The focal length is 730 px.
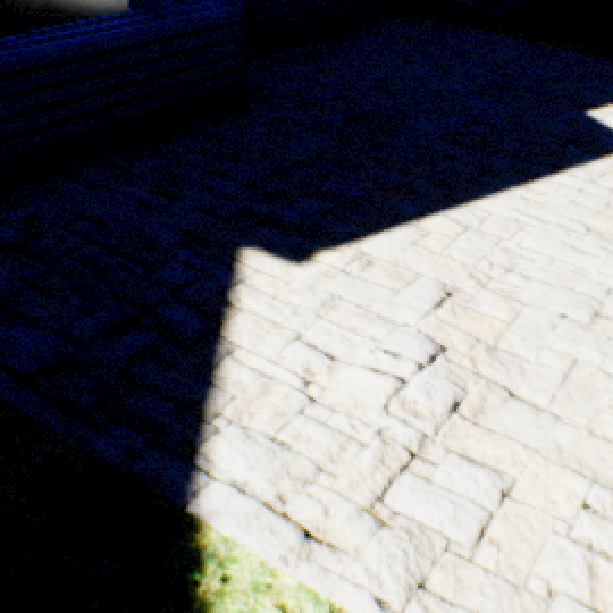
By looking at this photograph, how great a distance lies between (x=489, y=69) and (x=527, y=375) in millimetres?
6785

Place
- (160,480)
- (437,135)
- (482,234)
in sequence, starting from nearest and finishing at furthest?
(160,480), (482,234), (437,135)

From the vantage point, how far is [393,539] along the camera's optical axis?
3.59m

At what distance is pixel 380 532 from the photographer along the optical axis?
11.9 feet

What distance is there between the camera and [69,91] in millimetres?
6750

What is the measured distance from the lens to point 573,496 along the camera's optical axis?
12.4 ft

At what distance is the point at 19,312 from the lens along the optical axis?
5.11m

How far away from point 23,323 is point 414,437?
2603mm

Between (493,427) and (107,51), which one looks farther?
(107,51)

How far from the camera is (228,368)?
4637 mm

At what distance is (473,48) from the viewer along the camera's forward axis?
10843 millimetres

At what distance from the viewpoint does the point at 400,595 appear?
3344 millimetres

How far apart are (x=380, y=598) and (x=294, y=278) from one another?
266cm

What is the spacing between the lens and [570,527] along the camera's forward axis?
361cm

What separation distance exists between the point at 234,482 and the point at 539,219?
12.6 feet

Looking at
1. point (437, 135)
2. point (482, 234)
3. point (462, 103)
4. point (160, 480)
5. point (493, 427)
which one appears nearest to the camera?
point (160, 480)

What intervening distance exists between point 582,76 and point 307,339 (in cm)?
744

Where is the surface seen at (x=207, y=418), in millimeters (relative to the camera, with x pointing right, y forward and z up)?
(-516, 4286, -626)

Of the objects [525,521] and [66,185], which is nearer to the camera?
[525,521]

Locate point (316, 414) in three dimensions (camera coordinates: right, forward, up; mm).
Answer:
(90, 4306, -622)

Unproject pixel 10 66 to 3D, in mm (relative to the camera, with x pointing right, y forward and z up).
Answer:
(-2304, 6249, 1932)

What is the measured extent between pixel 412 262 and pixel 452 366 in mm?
1281

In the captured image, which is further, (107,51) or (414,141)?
(414,141)
